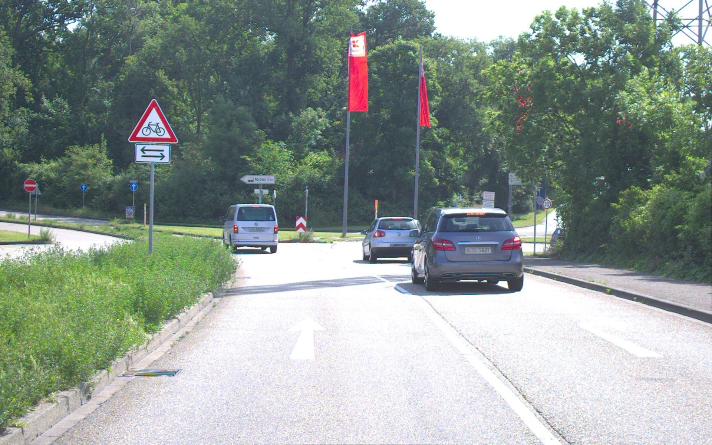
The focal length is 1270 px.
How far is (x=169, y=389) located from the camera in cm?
1141

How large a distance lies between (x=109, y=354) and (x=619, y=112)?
33.3 m

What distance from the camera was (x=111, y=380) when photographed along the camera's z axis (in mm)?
10184

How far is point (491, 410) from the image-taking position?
10163mm

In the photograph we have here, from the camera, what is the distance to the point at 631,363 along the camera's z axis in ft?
43.3

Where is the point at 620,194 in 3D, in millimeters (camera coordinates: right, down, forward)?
(8034, -697, 38245)

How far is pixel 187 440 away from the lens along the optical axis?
892cm

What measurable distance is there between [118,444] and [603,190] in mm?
32910

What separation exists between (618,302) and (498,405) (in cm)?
1192

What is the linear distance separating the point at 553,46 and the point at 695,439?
3270 cm

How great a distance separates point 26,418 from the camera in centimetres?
768

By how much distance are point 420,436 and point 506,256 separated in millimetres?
13203

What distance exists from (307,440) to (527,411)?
7.10 ft

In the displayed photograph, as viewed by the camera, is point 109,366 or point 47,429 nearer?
point 47,429

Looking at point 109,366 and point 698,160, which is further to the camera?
point 698,160

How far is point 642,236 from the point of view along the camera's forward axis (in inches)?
1234

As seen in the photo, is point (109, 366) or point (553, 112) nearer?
point (109, 366)

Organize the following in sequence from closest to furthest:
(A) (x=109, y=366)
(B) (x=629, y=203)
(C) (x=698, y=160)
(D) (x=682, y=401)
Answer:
(A) (x=109, y=366) < (D) (x=682, y=401) < (C) (x=698, y=160) < (B) (x=629, y=203)

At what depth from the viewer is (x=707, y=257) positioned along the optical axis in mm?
26255

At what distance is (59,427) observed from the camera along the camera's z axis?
8.87 metres

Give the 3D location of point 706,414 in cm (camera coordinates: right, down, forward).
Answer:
(274, 151, 983)

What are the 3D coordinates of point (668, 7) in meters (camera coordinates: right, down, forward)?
(11.54, -7.67, 46.62)

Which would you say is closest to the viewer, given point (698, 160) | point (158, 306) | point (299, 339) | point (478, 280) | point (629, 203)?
point (158, 306)
